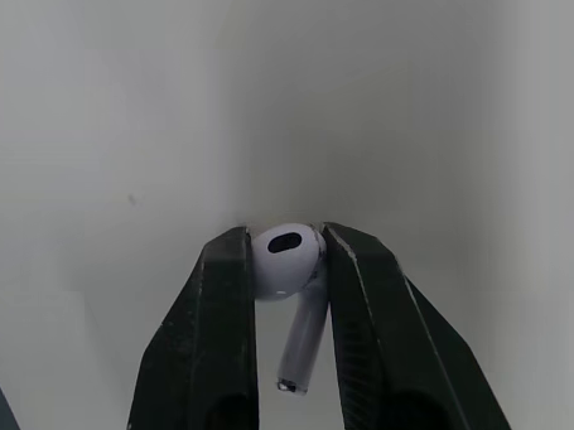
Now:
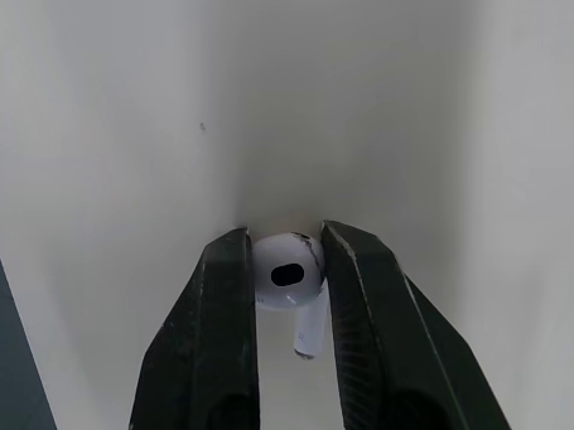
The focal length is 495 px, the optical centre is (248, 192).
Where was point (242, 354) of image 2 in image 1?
on the gripper
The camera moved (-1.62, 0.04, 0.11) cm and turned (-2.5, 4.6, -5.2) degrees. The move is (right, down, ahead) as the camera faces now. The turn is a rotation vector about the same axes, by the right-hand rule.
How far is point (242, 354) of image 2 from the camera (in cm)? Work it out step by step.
Match in image 1: it moves with the camera, so can't triangulate
Depth ≈ 6.4 cm
